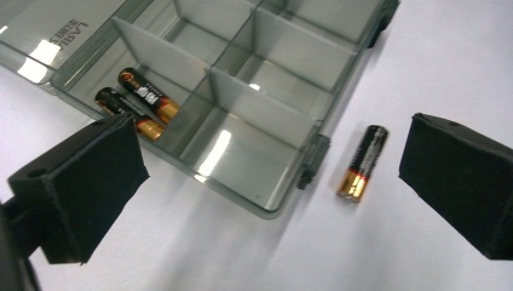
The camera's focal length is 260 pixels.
Measure the width of the battery located at x=355, y=181 from the image. I need it in centimeters. 1.3 centimetres.
Guess how far the battery located at x=355, y=181 is from the lens. I need it in centimeters. 15.0 centimetres.
